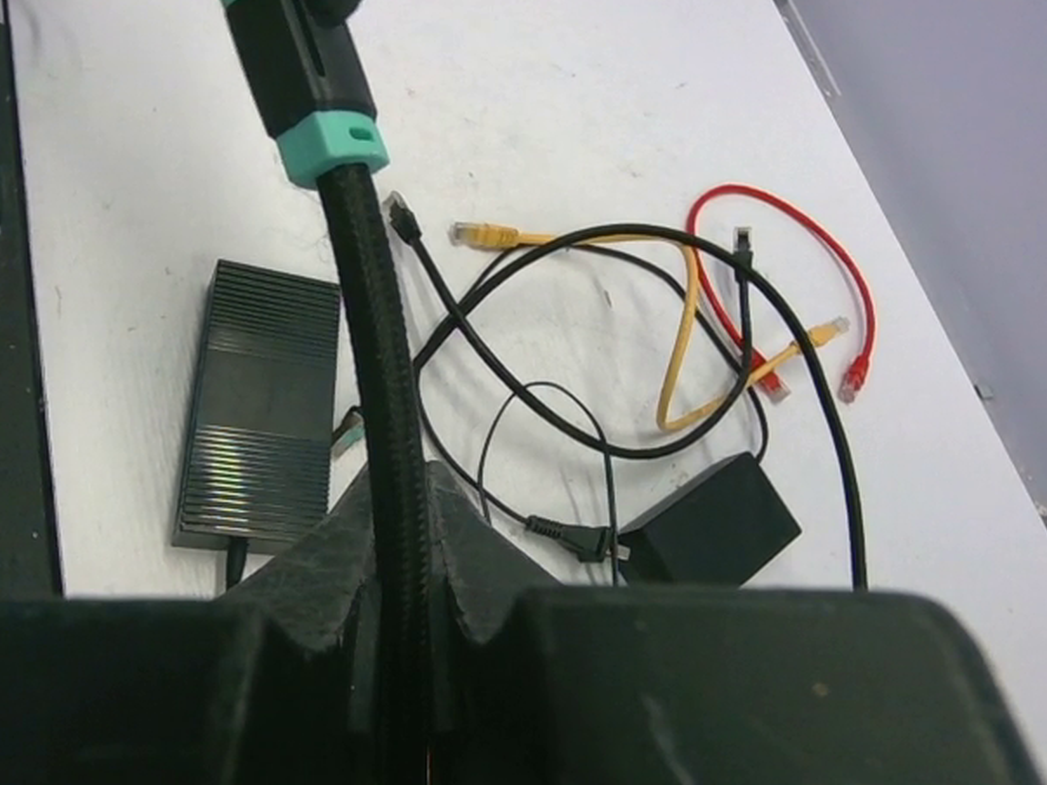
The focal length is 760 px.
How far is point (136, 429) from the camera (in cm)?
35.6
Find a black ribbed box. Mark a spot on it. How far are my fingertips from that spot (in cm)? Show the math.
Where the fingertips would meet: pixel (404, 471), depth ≈ 14.9 cm
Black ribbed box: pixel (254, 474), depth ≈ 34.2 cm
Forward = object depth − fingertip depth = 34.2 − 14.9 = 19.3 cm
Right of the fingertips ≈ -7.2 cm
Down from the fingertips ≈ 2.5 cm
Distance = √(forward² + right² + down²) = √(19.3² + (-7.2)² + 2.5²) = 20.8 cm
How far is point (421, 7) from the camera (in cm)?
55.7
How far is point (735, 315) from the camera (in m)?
0.55
